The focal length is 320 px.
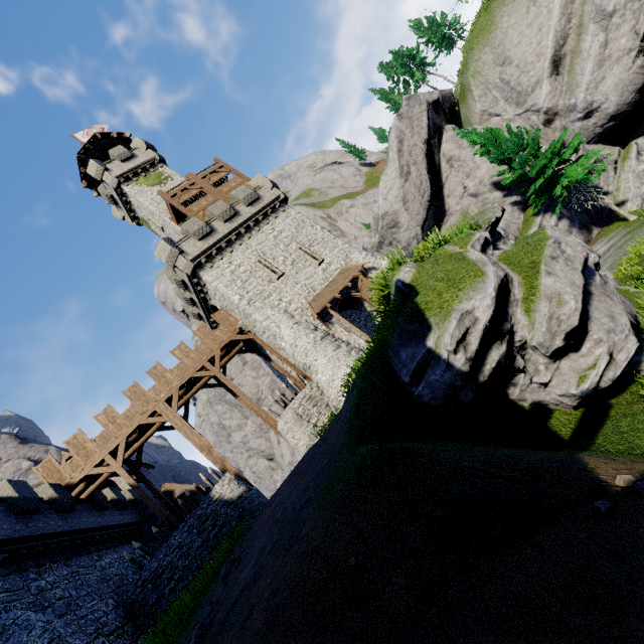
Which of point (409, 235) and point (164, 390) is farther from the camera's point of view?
point (409, 235)

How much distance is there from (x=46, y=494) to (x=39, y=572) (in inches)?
197

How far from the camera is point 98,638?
1327 cm

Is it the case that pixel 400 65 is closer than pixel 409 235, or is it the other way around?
pixel 409 235

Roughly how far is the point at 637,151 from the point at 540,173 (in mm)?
9706

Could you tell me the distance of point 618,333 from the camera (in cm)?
631

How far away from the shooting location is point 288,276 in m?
23.9

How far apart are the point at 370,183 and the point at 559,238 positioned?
187 feet

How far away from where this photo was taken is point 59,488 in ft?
60.3

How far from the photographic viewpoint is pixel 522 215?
26578 mm

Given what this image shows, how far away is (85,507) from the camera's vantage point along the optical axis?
65.9ft

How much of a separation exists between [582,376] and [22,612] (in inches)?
692

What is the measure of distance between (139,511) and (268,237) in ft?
79.8

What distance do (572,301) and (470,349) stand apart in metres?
2.04

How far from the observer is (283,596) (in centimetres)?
462

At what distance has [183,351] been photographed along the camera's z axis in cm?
2364

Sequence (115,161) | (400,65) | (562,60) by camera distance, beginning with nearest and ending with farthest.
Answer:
(562,60), (115,161), (400,65)

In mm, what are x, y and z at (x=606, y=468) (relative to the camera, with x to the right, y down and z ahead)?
(3873, 1995, 4387)

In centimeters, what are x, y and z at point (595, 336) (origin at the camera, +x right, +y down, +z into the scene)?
(540, 29, 636)

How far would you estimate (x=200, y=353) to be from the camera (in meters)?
23.7

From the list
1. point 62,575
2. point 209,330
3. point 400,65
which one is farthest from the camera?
point 400,65

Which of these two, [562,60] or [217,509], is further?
[562,60]

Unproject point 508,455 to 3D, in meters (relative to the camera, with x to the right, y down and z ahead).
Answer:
(2.99, 2.14, 5.16)
